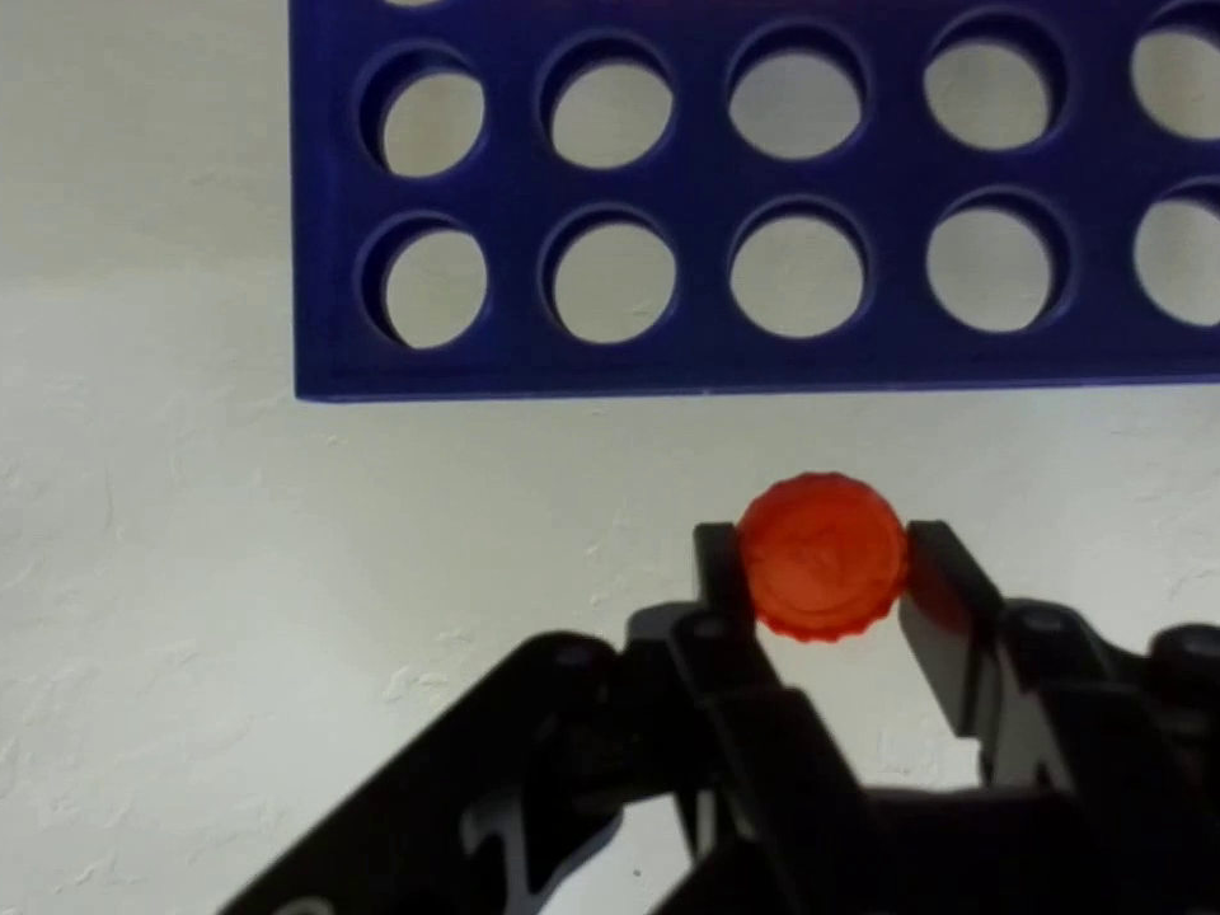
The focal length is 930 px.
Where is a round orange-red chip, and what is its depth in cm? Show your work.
Position in the image: (820, 529)
Edge pixels: (805, 476), (844, 635)
Apparent size = sqrt((844 - 805)^2 + (635 - 476)^2) = 164 px
Actual size ≈ 2.8 cm
Distance = focal length * actual size / apparent size = 930 * 2.8 / 164 = 15.9 cm
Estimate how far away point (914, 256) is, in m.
0.166
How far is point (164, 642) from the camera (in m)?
0.311
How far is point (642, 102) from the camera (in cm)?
32.7
